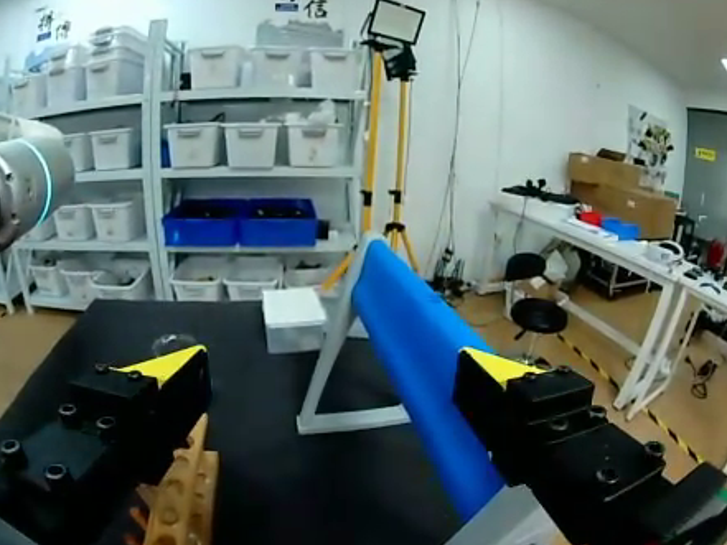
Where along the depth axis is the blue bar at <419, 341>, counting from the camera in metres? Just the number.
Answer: 0.21
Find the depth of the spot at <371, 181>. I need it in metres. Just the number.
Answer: 1.76
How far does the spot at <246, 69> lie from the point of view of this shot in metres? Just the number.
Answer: 1.62
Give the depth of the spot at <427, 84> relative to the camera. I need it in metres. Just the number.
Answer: 2.23
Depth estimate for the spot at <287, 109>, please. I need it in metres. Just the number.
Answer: 1.97
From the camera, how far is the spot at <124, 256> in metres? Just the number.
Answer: 1.88
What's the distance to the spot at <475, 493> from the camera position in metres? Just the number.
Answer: 0.13
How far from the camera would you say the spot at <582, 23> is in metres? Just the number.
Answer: 2.31
